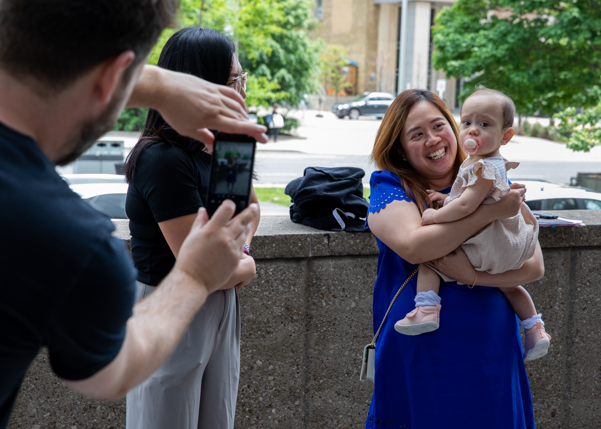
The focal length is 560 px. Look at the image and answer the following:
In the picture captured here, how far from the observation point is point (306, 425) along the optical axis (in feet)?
11.5

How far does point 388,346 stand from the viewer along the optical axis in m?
2.51

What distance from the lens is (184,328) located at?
1.34 meters

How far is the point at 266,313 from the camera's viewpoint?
3346 millimetres

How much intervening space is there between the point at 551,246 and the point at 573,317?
56 centimetres

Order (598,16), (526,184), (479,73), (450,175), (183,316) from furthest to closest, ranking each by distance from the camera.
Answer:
(479,73) → (598,16) → (526,184) → (450,175) → (183,316)

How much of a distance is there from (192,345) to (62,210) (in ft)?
4.42

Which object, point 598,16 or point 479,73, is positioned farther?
point 479,73

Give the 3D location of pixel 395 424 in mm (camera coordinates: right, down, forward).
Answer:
(422, 942, 2520)

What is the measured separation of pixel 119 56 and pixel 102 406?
255 centimetres

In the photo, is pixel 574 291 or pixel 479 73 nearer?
pixel 574 291

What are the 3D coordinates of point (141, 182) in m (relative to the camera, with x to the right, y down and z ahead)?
(-0.60, -0.12, 2.15)

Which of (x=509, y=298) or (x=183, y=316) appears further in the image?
(x=509, y=298)

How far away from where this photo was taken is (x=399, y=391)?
2496 millimetres

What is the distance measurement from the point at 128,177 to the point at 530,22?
1581 cm

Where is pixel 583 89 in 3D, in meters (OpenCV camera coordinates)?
(7.75, -3.42, 15.42)

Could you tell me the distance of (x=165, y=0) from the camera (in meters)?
1.20

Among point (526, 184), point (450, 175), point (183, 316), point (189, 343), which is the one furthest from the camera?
point (526, 184)

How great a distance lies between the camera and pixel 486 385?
235 cm

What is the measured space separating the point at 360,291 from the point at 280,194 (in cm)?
1107

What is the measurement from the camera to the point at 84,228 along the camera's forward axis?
3.45 feet

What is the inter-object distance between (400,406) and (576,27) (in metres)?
14.3

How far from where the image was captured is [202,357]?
2.29m
